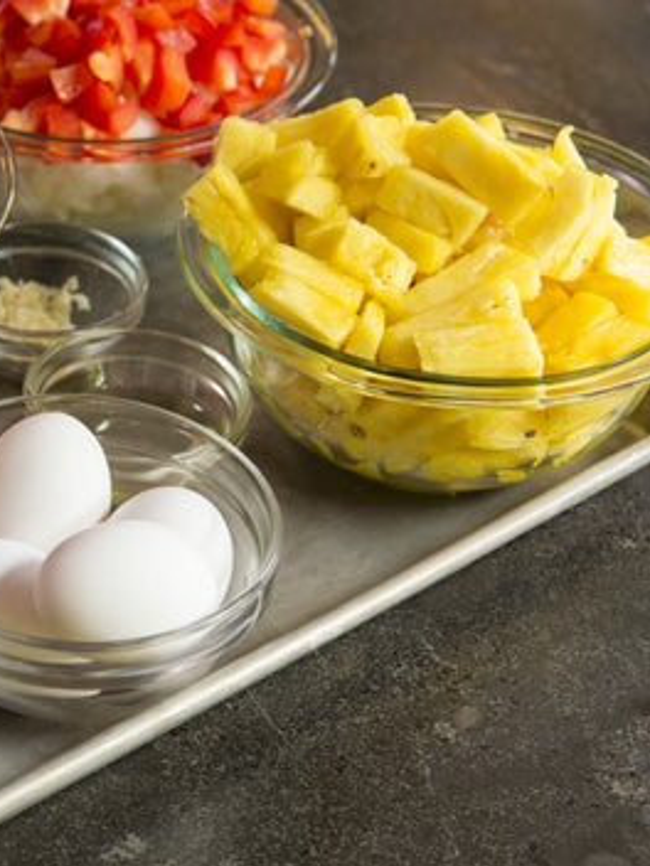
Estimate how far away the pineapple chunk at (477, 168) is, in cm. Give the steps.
Edges: (422, 126), (534, 206)
Actual size ≈ 4.5 cm
Size in the image = √((534 - 422)² + (206 - 126)²) = 138 px
Focal length ≈ 3110 px
Depth = focal length × actual size / size in the image = 3110 × 4.5 / 138 = 101.4 cm
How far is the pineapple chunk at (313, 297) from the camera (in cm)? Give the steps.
Edges: (253, 265), (356, 324)
Actual size ≈ 3.8 cm
Size in the image = √((356 - 253)² + (324 - 265)²) = 119 px
Depth = focal length × actual size / size in the image = 3110 × 3.8 / 119 = 99.3 cm
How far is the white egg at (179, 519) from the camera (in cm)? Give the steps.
Edges: (117, 507), (231, 583)
Actual size ≈ 4.3 cm
Size in the image = √((231 - 117)² + (583 - 507)²) = 137 px
Depth = focal length × actual size / size in the image = 3110 × 4.3 / 137 = 97.6 cm
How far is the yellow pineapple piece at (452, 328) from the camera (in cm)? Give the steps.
Edges: (379, 362), (521, 306)
Actual size ≈ 4.9 cm
Size in the image = √((521 - 379)² + (362 - 306)²) = 153 px
Depth = focal length × actual size / size in the image = 3110 × 4.9 / 153 = 99.6 cm
